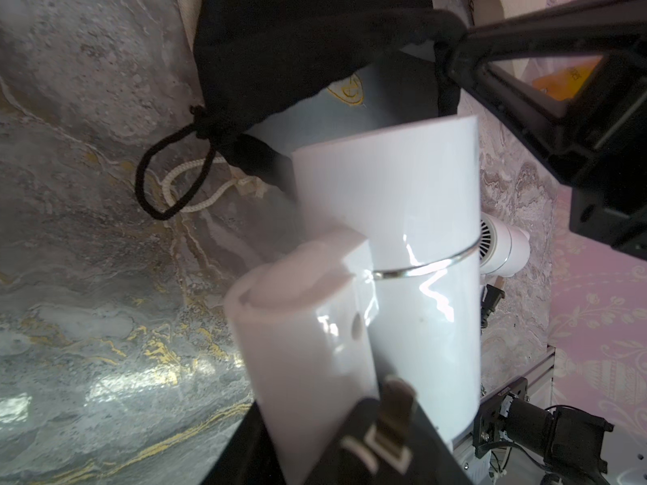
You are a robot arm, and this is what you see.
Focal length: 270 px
[INFO] the surface at (362, 397) camera depth: 6.5 centimeters
[INFO] the surface at (84, 236) distance to camera: 14.4 centimeters
[INFO] est. distance the surface at (48, 234) to the surface at (54, 152): 3.7 centimeters
[INFO] sensor-to-surface at (48, 234) distance: 13.7 centimeters
[INFO] the surface at (125, 199) camera depth: 15.3 centimeters
[INFO] estimated depth of the surface at (54, 152): 13.6 centimeters
[INFO] the surface at (114, 427) camera range: 15.6 centimeters
